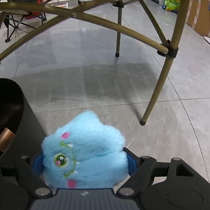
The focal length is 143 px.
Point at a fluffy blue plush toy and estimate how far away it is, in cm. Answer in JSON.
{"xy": [87, 150], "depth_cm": 11.1}
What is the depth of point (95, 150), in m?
0.11
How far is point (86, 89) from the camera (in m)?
0.60
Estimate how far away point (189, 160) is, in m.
0.41
